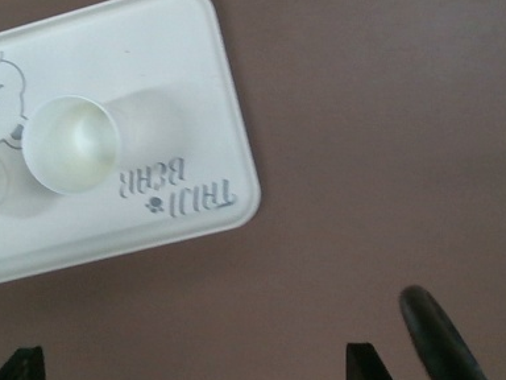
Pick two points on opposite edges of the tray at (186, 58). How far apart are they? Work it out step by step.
Physical size ≈ 22.4 cm
Edge pixels: (26, 25), (86, 262)
Apparent size = √((86 - 26)² + (262 - 25)²) = 244 px
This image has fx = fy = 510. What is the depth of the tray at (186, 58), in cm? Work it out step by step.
Depth = focal length · physical size / apparent size = 510 · 22.4 / 244 = 46.8 cm
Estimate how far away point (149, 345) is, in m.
0.49
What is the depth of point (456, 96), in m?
0.44
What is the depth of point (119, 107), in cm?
46.4
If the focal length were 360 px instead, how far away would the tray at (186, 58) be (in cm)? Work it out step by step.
Depth = focal length · physical size / apparent size = 360 · 22.4 / 244 = 33.0 cm
